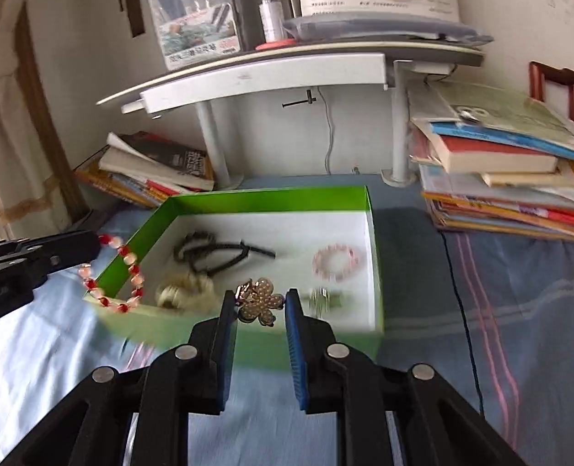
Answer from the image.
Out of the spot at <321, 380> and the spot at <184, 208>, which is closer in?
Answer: The spot at <321, 380> is nearer.
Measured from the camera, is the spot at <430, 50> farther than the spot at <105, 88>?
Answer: no
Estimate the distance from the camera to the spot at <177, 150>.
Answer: I'd say 54.2 centimetres.
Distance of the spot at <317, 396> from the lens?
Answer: About 6.3 centimetres from the camera.
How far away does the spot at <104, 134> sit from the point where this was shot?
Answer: 55.2 centimetres or so.
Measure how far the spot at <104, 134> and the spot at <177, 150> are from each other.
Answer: Approximately 22.6 centimetres.
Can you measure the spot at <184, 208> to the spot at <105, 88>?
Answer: ~44.6 centimetres
